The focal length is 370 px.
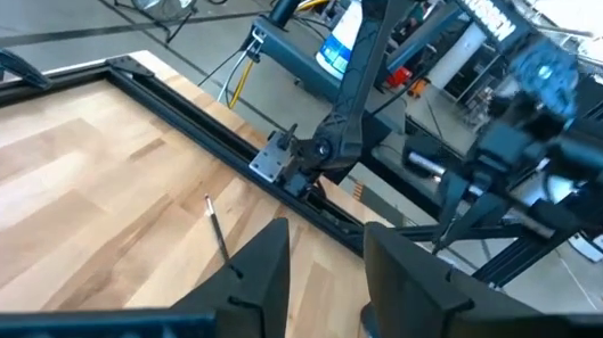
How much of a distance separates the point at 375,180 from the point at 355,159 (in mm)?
401

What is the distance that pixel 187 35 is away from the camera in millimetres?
3183

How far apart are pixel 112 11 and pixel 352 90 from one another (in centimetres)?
282.5

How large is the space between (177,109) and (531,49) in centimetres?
53.4

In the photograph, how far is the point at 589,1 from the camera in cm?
384.8

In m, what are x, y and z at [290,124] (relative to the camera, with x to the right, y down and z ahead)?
(-0.091, -0.351, 2.931)

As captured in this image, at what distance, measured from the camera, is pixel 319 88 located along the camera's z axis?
0.881 metres

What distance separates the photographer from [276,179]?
0.635 m

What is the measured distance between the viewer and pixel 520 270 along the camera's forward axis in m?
0.589

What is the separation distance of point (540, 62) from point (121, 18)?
300.1cm

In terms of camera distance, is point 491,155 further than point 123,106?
No

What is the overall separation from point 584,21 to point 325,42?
174.34 inches

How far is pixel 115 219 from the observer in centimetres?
42.0

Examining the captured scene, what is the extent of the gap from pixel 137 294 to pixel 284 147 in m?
0.420

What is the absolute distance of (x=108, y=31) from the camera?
2499 mm

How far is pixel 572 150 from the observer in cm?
39.2

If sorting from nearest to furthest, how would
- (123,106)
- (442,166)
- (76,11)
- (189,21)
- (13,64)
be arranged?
(442,166) → (13,64) → (123,106) → (76,11) → (189,21)

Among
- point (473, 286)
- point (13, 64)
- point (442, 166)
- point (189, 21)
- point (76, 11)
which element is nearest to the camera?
point (473, 286)

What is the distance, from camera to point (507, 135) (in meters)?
0.395

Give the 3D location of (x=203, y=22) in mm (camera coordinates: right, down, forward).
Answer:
(-963, -1444, 3614)

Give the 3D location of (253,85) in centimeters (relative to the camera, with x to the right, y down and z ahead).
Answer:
(-40.1, -69.5, 309.0)

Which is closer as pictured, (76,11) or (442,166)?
(442,166)

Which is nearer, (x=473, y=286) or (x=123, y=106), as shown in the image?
(x=473, y=286)
